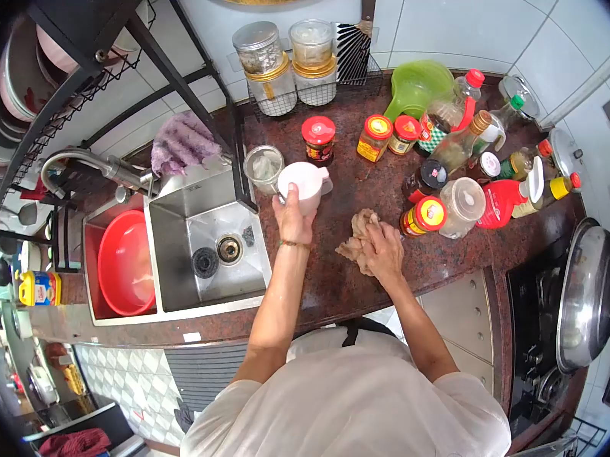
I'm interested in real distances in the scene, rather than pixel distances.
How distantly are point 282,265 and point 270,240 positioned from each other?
157 mm

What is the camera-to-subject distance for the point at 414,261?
0.502m

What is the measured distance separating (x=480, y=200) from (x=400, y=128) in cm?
23.5

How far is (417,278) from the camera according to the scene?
49.7 centimetres

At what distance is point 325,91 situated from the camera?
0.464 meters

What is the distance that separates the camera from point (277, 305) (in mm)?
383

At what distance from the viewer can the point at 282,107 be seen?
1.593ft

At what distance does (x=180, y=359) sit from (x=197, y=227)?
1140mm

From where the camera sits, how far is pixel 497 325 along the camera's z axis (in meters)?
0.473

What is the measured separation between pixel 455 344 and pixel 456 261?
24.30 inches

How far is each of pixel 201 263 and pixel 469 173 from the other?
34.90 inches

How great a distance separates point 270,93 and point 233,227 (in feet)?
1.563

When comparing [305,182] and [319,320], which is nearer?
[305,182]

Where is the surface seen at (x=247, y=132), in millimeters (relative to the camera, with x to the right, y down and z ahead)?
(-162, -267, 603)

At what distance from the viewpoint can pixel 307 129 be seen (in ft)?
1.411

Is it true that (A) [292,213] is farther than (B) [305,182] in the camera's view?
No

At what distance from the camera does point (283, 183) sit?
455 millimetres

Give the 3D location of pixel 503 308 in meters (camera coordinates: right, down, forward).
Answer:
(0.540, 0.223, 0.446)

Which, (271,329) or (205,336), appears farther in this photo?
(205,336)

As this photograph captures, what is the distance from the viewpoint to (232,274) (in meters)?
0.753

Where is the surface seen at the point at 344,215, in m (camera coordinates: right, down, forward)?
(0.090, -0.030, 0.540)
